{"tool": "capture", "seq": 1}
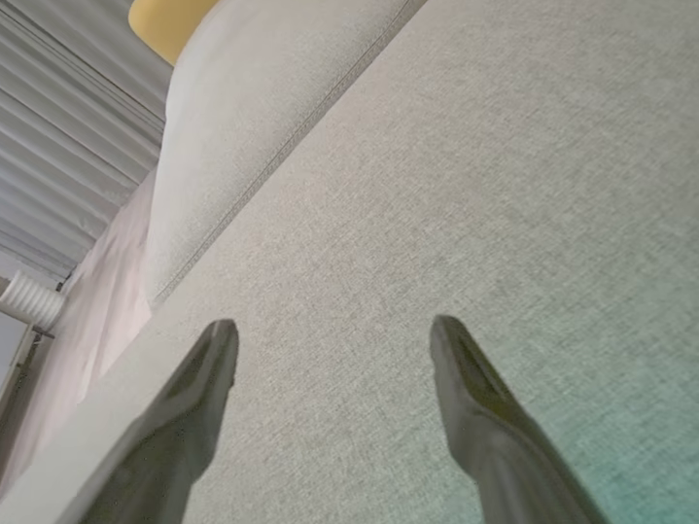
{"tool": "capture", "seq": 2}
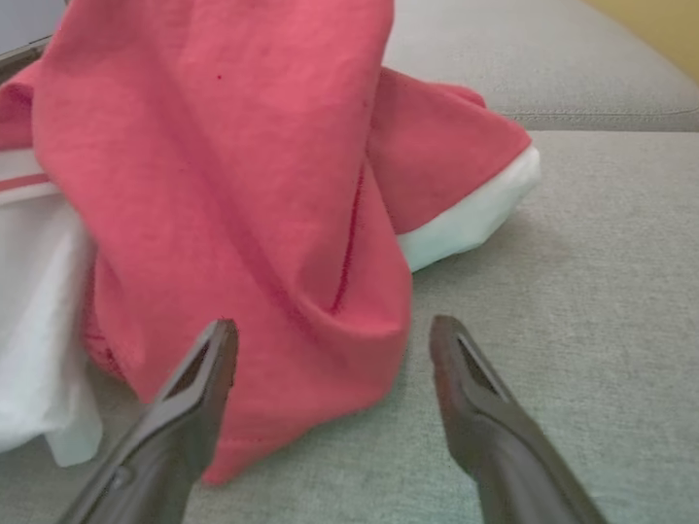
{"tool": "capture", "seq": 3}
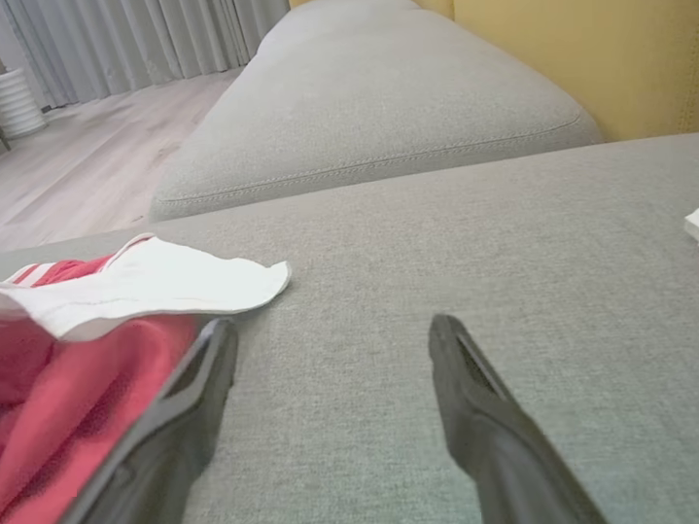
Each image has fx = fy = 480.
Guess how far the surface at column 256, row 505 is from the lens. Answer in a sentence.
The distance from the camera to the surface at column 256, row 505 comes out to 6.2 inches.

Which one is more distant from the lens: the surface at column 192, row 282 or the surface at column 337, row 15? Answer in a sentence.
Of the surface at column 192, row 282 and the surface at column 337, row 15, the one farther from the camera is the surface at column 337, row 15.

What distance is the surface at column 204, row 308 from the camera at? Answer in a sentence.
Relative to the camera, the surface at column 204, row 308 sits at a depth of 8.9 inches.

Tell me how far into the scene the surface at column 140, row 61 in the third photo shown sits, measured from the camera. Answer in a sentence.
The estimated depth of the surface at column 140, row 61 in the third photo shown from the camera is 138.0 inches.

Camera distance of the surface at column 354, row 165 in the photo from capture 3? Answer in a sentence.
Along the camera's viewing axis, the surface at column 354, row 165 in the photo from capture 3 is 21.4 inches out.

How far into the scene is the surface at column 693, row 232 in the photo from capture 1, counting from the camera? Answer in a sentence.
From the look of it, the surface at column 693, row 232 in the photo from capture 1 is 5.1 inches from the camera.

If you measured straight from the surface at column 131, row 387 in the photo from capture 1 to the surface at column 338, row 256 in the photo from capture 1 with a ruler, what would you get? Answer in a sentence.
Measured point to point, the surface at column 131, row 387 in the photo from capture 1 and the surface at column 338, row 256 in the photo from capture 1 are 8.1 inches apart.

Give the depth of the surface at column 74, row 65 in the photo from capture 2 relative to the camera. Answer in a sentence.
Relative to the camera, the surface at column 74, row 65 in the photo from capture 2 sits at a depth of 6.0 inches.

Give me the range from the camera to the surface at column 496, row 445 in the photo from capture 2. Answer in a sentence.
The range from the camera to the surface at column 496, row 445 in the photo from capture 2 is 2.9 inches.

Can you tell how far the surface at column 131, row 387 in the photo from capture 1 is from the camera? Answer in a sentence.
The z-distance from the camera to the surface at column 131, row 387 in the photo from capture 1 is 13.1 inches.

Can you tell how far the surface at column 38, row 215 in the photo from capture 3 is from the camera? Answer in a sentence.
The distance between the lens and the surface at column 38, row 215 in the photo from capture 3 is 64.9 inches.

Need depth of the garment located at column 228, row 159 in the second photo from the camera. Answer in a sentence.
Measured from the camera, the garment located at column 228, row 159 in the second photo is 5.6 inches away.

